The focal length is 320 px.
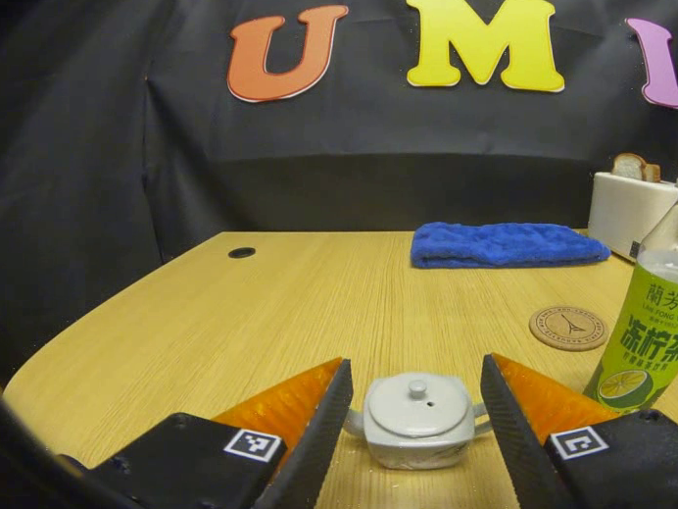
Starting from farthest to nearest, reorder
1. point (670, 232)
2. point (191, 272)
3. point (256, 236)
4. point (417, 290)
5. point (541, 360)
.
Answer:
1. point (256, 236)
2. point (191, 272)
3. point (417, 290)
4. point (541, 360)
5. point (670, 232)

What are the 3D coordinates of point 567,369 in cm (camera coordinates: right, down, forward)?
(18.8, 11.9, 19.9)

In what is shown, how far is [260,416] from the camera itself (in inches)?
3.89

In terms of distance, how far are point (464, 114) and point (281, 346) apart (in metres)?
0.557

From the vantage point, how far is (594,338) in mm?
220

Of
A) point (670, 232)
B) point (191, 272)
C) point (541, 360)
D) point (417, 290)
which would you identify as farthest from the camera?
point (191, 272)

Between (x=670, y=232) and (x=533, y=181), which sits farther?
(x=533, y=181)

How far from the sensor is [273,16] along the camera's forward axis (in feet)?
1.782

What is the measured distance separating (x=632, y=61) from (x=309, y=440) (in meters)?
0.887

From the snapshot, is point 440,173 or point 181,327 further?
point 440,173

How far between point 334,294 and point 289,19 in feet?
2.330

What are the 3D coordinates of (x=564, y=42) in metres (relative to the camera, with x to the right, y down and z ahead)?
(0.448, -0.522, 0.385)

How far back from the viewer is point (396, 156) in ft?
1.902

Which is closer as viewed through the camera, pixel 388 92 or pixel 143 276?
pixel 388 92

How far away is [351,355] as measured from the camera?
0.902 ft

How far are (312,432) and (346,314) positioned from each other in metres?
0.258

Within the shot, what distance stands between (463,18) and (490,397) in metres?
0.739

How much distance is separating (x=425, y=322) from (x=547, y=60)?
2.090 feet

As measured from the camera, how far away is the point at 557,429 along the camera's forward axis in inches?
2.63

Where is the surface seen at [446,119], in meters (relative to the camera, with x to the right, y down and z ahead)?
(0.199, -0.302, 0.533)

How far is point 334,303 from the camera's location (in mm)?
376

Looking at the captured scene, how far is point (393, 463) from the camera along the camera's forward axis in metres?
0.135

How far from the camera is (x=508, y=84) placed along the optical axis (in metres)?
0.470
